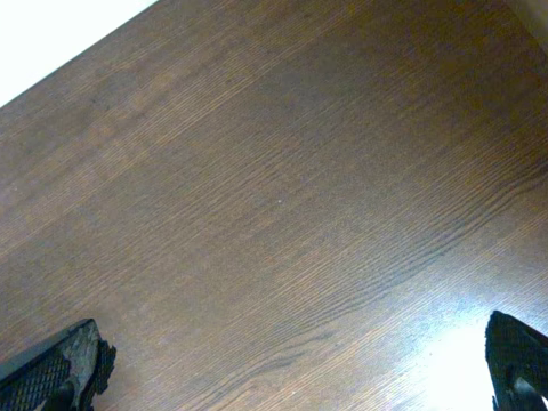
Camera distance of the point at 220,299?
[A] 39.8 centimetres [B] 72.7 centimetres
[A] 39.8 centimetres
If I'm looking through this camera, how far away is the point at 34,297?
[A] 22.9 centimetres [B] 7.2 centimetres [C] 12.8 centimetres [D] 40.8 centimetres
[D] 40.8 centimetres
How far is the point at 164,125 from where the picture was taken?
[A] 15.1 centimetres [B] 29.7 centimetres [C] 41.8 centimetres [D] 21.1 centimetres
[C] 41.8 centimetres
Work out how far the point at 308,74 is from the camera's viewpoint.
[A] 9.7 centimetres [B] 4.7 centimetres [C] 20.0 centimetres [D] 41.4 centimetres
[D] 41.4 centimetres
Give the depth of the point at 14,33 relative to the camera.
[A] 68.6 centimetres [B] 35.7 centimetres
[B] 35.7 centimetres
I want to know how far the point at 163,27 is from the camera.
[A] 42.7 centimetres [B] 21.6 centimetres
[A] 42.7 centimetres
How far is the point at 192,158 from where the picture was taken?
[A] 90.3 centimetres [B] 41.3 centimetres [C] 18.9 centimetres [D] 197.3 centimetres
[B] 41.3 centimetres
